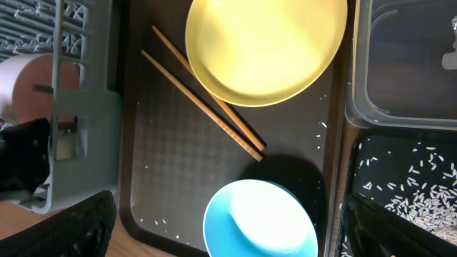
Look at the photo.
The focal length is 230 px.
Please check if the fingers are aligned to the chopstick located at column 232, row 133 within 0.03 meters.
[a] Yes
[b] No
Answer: b
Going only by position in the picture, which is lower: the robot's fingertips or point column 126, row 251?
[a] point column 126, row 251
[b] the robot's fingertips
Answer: a
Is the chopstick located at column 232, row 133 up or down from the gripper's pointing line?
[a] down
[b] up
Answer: a
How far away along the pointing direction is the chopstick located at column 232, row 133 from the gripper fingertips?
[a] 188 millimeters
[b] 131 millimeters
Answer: a
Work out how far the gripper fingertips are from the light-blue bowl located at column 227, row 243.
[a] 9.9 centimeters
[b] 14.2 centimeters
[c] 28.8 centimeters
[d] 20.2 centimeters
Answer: d
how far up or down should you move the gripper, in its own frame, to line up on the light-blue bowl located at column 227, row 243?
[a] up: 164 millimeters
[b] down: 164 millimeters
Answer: b
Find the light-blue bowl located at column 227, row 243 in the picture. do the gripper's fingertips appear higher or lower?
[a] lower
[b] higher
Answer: b
